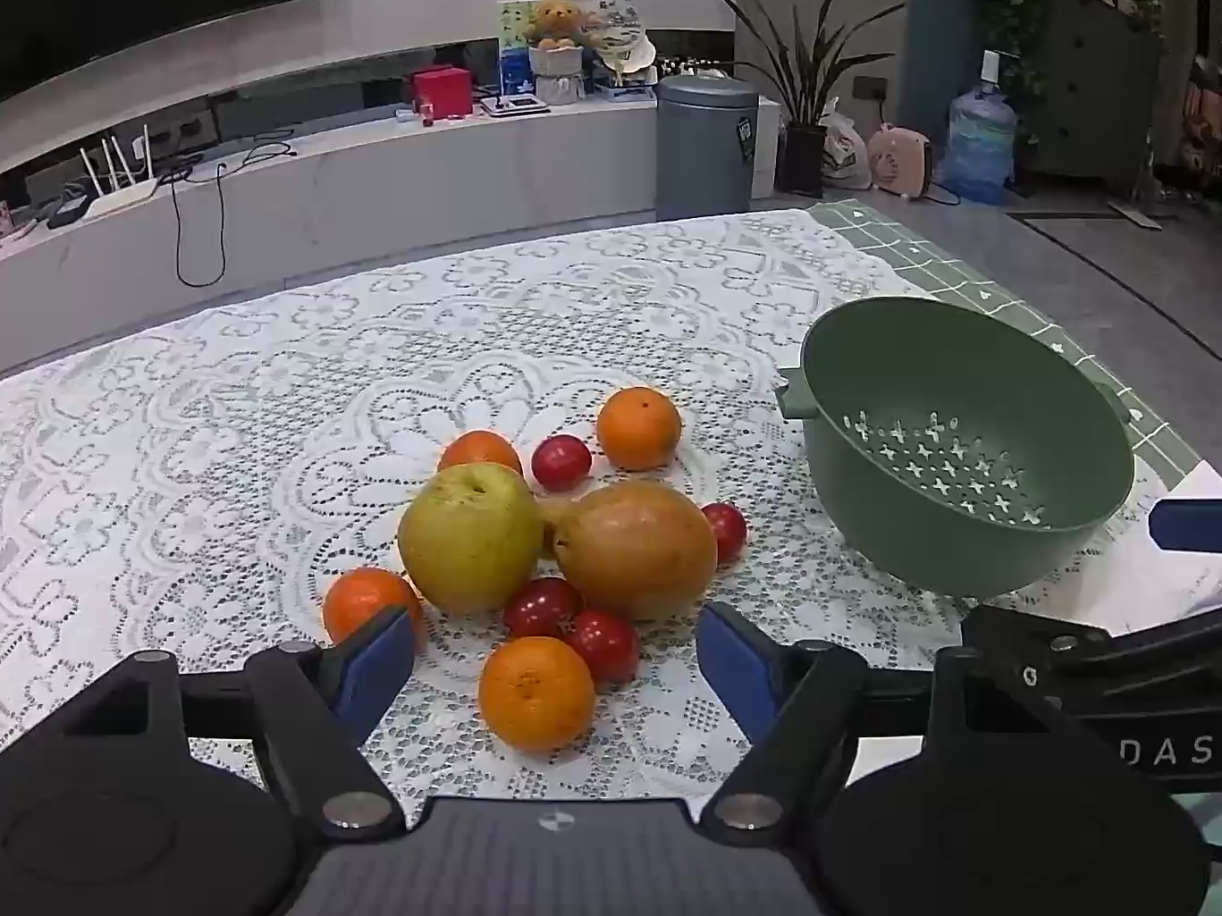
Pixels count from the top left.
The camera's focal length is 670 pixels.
Q: Would a computed width ratio of the green colander over the green pear above one be a mistake?
A: No
Q: Quick one: tapping the green colander to move it farther from the green pear. left or right side, as seen in the image?
A: Left
Q: The green colander would end up on which side, right or left, if the picture were turned through 360°?
A: Right
